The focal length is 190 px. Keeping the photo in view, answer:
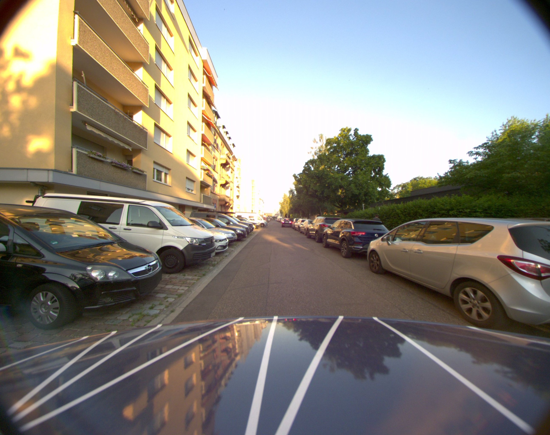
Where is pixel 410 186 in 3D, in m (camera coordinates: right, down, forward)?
(50.88, -12.46, 73.12)

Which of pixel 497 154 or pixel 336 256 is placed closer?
pixel 336 256

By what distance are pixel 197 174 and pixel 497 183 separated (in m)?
23.7

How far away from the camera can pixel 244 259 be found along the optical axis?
7.90m

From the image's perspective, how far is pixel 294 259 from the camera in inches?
305

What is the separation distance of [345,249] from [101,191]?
36.3 feet

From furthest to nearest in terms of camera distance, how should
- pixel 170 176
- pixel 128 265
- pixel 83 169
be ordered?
pixel 170 176
pixel 83 169
pixel 128 265

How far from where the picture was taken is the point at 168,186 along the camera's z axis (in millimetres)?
15616

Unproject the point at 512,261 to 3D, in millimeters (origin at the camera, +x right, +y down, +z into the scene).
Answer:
(2923, 513, 2383)

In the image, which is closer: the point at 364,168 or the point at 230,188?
the point at 364,168

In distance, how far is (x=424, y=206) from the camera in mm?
10301

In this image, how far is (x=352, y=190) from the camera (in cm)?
1941

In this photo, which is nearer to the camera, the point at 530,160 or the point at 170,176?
the point at 530,160

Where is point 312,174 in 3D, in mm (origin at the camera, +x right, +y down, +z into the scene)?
(4263, -5312, 22592)

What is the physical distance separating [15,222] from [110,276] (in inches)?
68.9

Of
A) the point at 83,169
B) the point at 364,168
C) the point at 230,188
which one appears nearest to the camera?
the point at 83,169

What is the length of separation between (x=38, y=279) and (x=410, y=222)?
46.7 feet

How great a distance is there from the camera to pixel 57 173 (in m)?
7.65

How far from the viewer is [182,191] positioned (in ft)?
59.2

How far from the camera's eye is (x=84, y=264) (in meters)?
2.94

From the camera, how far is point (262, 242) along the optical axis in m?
13.4

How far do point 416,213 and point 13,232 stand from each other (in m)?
14.2

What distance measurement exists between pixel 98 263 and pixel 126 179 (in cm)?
987
